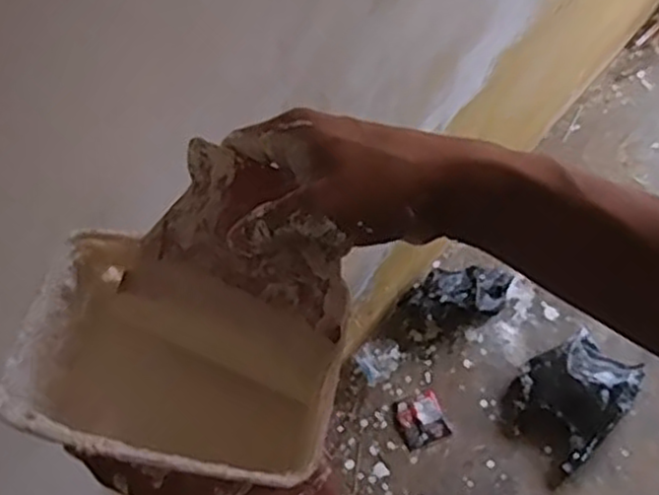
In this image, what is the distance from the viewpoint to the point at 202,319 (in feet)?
1.300

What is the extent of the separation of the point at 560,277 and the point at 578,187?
5.0 cm

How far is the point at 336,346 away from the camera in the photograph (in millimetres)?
383

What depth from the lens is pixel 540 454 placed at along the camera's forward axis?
4.401 feet

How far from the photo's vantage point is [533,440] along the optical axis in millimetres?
1350

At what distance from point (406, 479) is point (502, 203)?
1.092 m

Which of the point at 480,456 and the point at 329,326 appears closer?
the point at 329,326

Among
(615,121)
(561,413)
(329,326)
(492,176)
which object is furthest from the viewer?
(615,121)

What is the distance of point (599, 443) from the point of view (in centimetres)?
133.2

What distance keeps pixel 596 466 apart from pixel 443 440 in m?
0.266

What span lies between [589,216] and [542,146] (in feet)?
4.517

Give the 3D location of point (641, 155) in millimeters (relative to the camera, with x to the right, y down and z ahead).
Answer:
(673, -199, 1627)

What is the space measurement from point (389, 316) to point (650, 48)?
0.870 metres

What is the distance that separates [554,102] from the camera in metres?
1.639

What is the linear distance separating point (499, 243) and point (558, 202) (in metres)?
0.036

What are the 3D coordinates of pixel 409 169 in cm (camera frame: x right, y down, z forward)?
(3.7, -3.7, 34.8)

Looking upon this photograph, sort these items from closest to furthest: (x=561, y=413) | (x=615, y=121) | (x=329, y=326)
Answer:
1. (x=329, y=326)
2. (x=561, y=413)
3. (x=615, y=121)

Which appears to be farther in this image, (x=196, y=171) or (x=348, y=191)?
(x=196, y=171)

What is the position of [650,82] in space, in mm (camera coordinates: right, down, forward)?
(703, -362, 1654)

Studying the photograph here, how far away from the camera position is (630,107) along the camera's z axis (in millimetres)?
1641

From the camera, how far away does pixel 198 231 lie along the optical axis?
0.397 meters

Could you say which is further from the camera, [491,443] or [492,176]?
[491,443]

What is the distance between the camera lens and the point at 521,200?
352mm
